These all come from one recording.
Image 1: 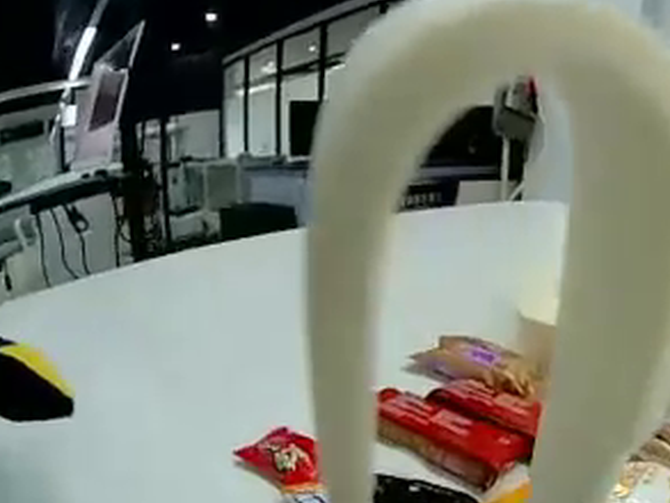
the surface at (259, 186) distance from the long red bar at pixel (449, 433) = 2.952 m
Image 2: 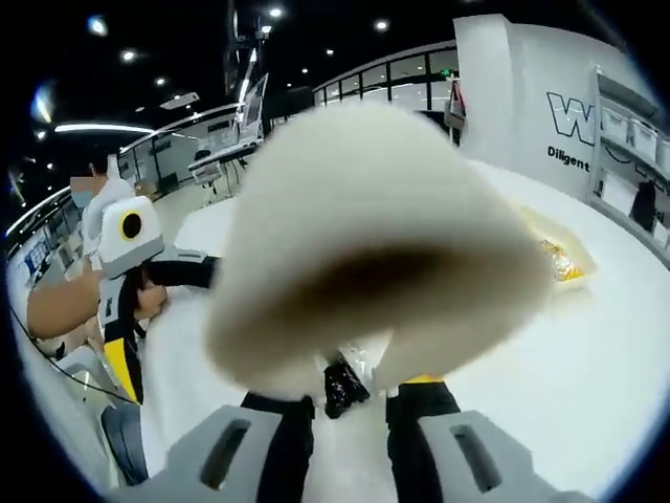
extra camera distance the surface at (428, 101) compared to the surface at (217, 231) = 2.336 m
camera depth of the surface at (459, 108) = 1.760 m
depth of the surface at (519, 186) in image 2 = 0.522 m
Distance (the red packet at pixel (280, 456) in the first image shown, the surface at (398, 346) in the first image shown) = 0.145 m
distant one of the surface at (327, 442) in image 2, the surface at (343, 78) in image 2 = The surface at (343, 78) in image 2
